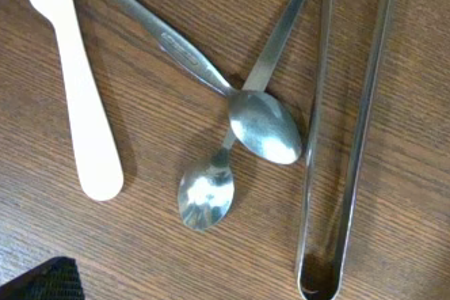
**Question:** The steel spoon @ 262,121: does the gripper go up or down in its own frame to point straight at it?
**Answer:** Down

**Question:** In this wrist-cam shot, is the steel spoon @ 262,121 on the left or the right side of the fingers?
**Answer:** Left

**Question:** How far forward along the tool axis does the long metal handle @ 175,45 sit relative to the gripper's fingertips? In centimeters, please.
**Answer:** Around 15.3 centimeters

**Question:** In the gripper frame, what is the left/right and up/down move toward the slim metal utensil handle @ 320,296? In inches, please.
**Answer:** 0.6 inches right, 4.3 inches down

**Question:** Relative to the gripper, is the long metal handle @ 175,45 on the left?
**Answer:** Yes

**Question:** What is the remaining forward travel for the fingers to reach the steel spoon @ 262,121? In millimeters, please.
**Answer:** Around 127 millimeters

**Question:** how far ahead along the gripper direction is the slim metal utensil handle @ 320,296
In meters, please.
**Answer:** Around 0.096 meters

